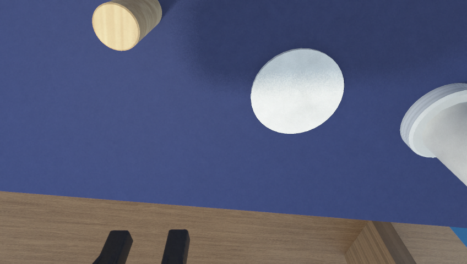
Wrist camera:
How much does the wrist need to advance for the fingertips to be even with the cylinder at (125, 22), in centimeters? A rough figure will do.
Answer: ~10 cm
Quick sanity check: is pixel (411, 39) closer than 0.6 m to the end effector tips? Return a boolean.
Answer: True
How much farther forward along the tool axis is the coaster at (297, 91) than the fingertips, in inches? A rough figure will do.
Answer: ~7 in
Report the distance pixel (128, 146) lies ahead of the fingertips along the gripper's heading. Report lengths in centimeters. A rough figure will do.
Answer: ~17 cm
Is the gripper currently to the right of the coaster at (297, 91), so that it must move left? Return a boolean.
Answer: False
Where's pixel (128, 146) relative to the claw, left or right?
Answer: Left
